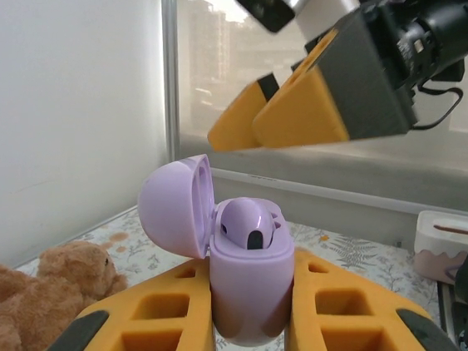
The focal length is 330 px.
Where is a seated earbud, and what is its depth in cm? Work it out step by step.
Position in the image: (248, 225)
Endpoints: (221, 214), (272, 231)
Span in pixels = sqrt((272 - 221)**2 + (231 - 214)**2) = 54 px
Real span ~ 1.3 cm
Distance = focal length * real span / span in pixels = 330 * 1.3 / 54 = 7.9 cm
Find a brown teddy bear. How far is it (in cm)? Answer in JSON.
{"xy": [37, 307], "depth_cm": 40.7}
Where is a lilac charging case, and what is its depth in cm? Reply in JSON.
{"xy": [182, 219], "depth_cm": 7.4}
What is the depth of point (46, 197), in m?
0.709
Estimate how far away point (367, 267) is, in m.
0.635
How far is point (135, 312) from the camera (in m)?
0.064
